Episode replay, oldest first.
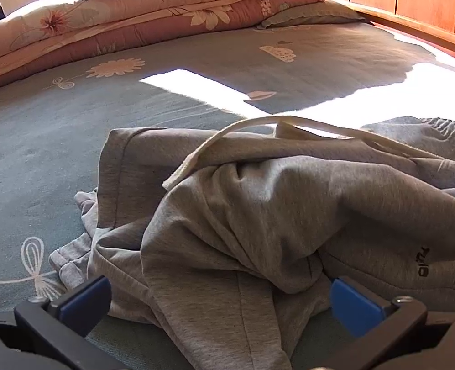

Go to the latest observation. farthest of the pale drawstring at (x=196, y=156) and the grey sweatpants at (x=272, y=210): The pale drawstring.
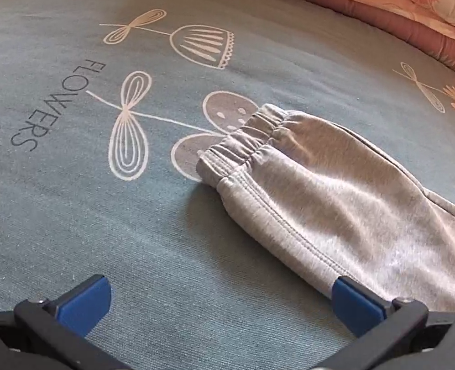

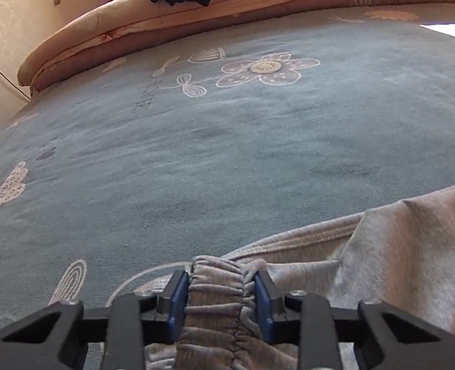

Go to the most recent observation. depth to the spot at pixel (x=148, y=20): 93 centimeters.
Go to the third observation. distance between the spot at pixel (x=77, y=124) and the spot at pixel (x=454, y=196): 60 centimeters.
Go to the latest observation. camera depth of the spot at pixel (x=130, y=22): 94 centimeters.
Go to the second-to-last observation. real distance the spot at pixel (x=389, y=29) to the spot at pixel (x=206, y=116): 55 centimeters.
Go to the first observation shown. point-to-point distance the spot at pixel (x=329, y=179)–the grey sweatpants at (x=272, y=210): 4 centimeters.
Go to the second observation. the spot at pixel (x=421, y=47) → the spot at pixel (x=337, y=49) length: 31 centimeters.
